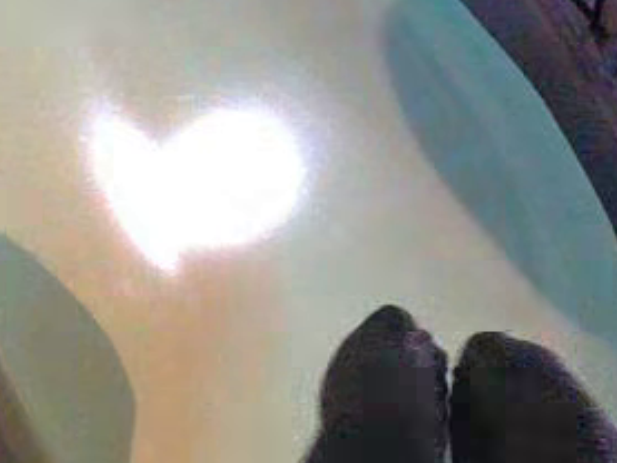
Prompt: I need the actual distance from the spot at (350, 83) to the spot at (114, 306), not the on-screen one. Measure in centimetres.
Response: The distance is about 11.2 cm.

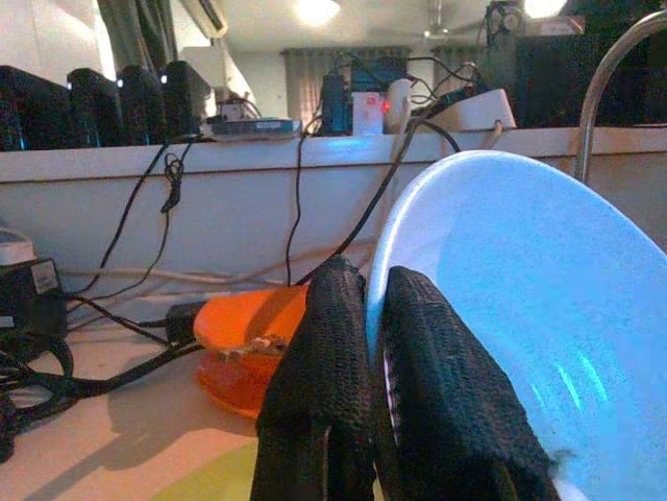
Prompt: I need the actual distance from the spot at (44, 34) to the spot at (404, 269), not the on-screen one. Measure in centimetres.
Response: The distance is about 112.8 cm.

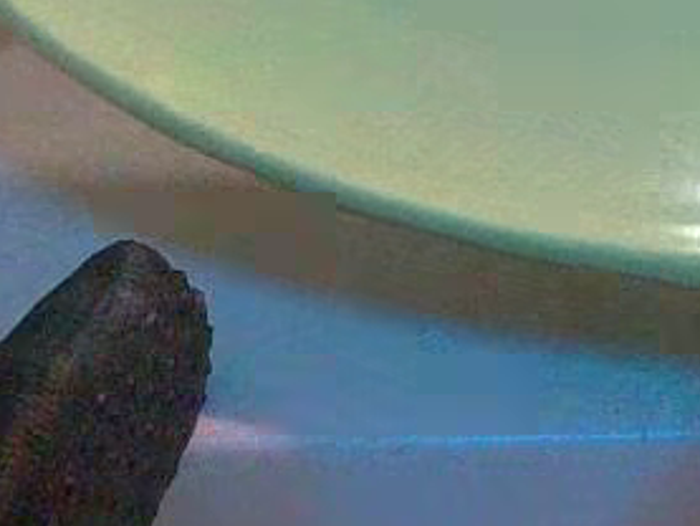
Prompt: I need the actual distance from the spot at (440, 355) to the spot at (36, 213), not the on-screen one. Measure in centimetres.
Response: The distance is about 6.6 cm.

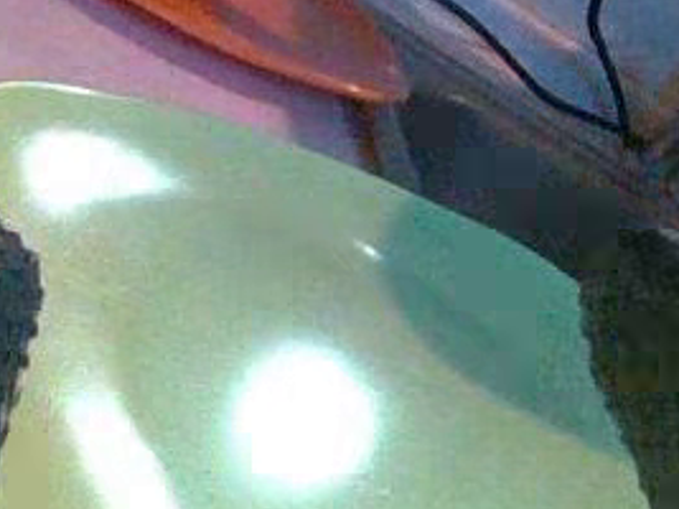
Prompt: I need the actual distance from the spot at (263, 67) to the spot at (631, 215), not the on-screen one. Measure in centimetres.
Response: The distance is about 29.5 cm.

